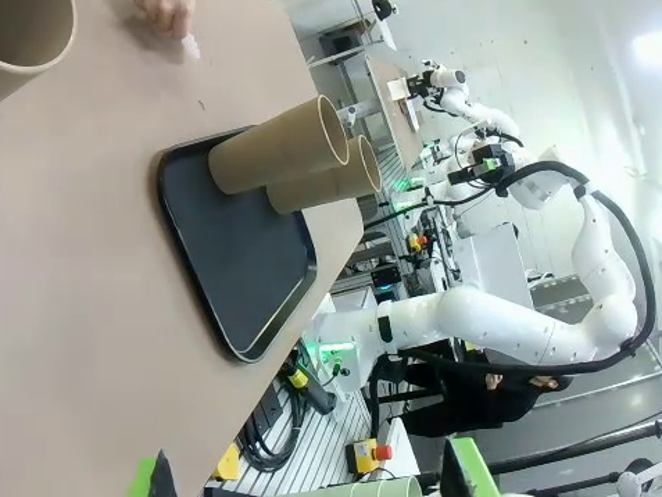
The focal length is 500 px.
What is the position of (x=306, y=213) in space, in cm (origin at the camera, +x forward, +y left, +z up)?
(87.0, 4.3, 6.1)

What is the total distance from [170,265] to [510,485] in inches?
137.13

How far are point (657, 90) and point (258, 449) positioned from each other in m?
3.79

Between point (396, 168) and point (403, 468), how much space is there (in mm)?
1919

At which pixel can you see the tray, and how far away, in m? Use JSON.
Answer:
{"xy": [239, 246], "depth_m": 0.625}

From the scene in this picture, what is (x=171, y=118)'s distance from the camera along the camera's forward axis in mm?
551

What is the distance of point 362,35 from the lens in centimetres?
467.9

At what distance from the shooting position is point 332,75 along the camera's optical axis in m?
4.93

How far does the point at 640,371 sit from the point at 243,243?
14.090 feet

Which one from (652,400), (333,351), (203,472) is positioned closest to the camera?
(203,472)

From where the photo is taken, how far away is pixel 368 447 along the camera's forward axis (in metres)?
1.13

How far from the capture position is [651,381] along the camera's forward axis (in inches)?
140.63

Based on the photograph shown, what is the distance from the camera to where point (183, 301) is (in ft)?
1.61

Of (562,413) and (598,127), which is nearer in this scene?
(562,413)

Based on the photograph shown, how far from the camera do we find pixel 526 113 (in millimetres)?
4817

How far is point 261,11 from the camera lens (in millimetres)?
941

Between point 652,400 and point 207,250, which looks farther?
point 652,400

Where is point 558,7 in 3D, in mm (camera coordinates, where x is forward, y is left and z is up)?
(4257, -2255, 2408)
